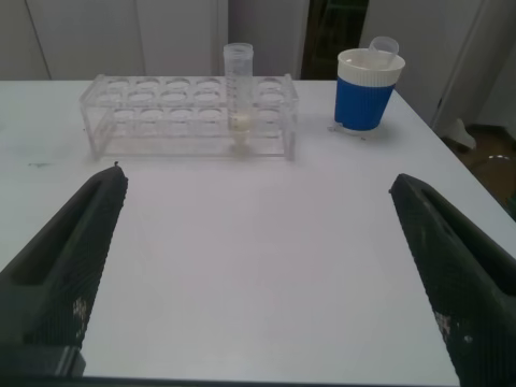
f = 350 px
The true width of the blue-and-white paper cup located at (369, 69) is 64 millimeters.
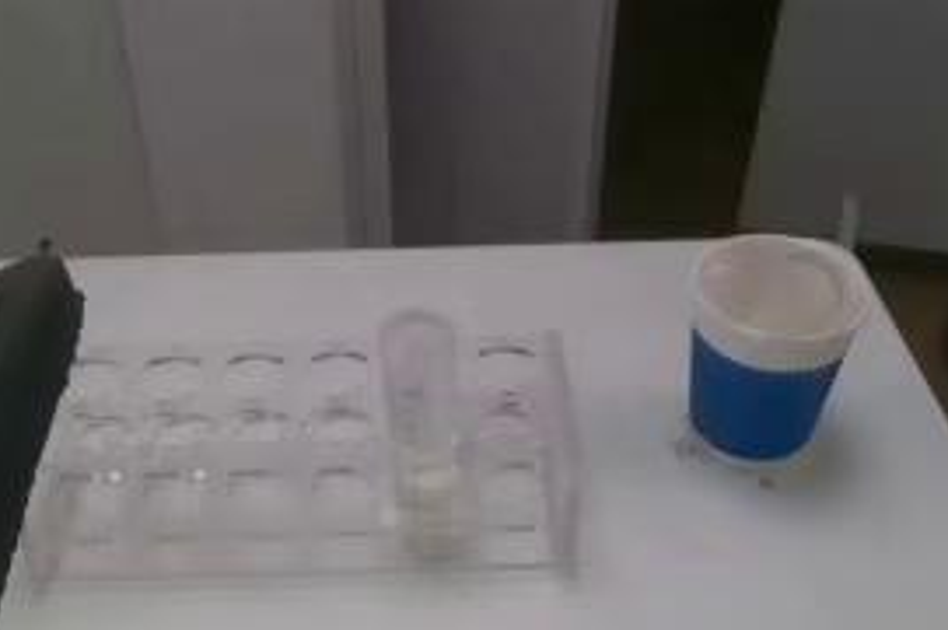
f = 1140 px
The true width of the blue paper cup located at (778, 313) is 63 millimeters.
